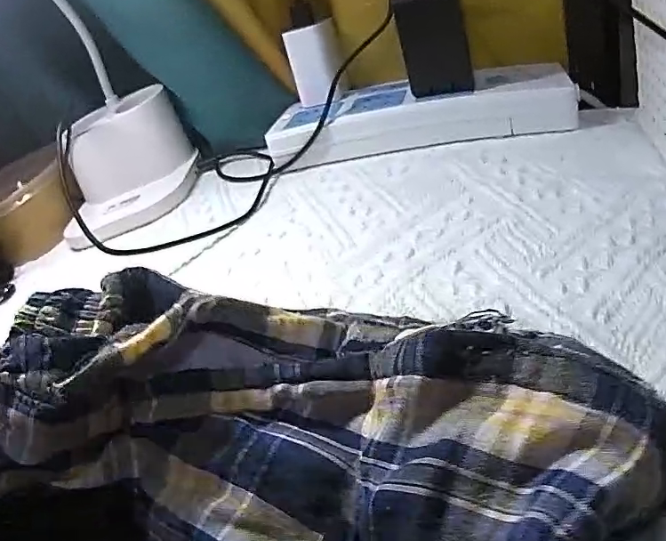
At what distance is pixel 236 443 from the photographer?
12.4 cm

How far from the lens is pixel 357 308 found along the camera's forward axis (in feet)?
0.690

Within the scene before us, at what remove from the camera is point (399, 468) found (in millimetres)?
96

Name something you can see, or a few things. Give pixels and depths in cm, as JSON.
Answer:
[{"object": "pants", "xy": [227, 415], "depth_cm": 12.6}]

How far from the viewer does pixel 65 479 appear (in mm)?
124

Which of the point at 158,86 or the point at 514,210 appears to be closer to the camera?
the point at 514,210

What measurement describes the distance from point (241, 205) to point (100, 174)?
0.137 metres

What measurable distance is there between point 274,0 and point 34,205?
0.725ft

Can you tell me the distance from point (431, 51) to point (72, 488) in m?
0.280

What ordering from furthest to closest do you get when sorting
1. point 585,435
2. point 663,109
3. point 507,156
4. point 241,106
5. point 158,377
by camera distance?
1. point 241,106
2. point 507,156
3. point 663,109
4. point 158,377
5. point 585,435

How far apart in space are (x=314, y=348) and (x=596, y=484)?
0.070m

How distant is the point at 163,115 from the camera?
37.4 cm

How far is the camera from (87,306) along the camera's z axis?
153 mm

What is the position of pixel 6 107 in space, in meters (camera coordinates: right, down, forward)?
(-0.302, -0.165, 0.425)

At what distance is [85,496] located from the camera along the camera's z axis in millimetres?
126

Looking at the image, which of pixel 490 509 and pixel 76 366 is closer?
pixel 490 509

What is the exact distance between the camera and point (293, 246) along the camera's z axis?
266mm

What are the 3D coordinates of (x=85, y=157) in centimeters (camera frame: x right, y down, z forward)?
(-18.4, -9.1, 37.4)
